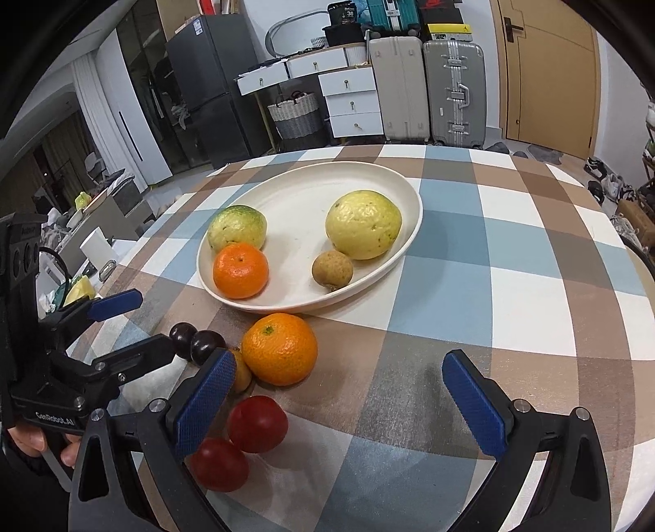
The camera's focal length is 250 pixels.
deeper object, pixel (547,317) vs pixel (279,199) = pixel (279,199)
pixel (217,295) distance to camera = 15.2 cm
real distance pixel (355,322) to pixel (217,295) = 9.2 cm
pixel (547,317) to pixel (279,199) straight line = 27.1 cm
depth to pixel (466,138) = 115.4 cm
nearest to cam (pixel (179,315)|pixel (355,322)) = pixel (355,322)
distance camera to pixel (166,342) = 12.4 cm
